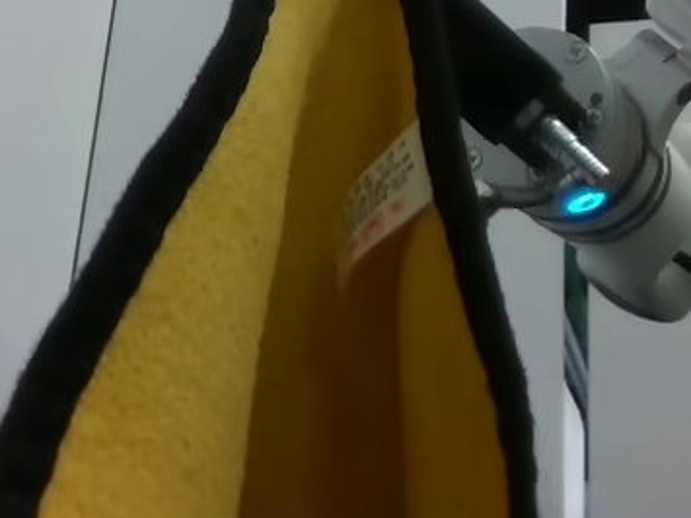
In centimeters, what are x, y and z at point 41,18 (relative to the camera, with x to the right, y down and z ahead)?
(-24.6, -19.6, 94.2)

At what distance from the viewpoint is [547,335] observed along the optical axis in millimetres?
897

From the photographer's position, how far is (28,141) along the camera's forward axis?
3.030ft

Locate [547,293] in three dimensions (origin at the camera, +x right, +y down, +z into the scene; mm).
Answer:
(151, 25, 907)

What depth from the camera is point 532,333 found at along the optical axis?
2.959 ft

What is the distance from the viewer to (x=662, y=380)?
125.9cm

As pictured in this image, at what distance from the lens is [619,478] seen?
4.029 ft

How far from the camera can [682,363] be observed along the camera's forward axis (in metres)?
1.263

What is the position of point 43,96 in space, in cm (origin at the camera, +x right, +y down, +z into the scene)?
(-24.5, -13.2, 94.6)

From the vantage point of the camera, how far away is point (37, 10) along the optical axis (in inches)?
36.84

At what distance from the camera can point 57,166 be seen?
96.6cm

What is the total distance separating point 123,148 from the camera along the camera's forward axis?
100.6cm
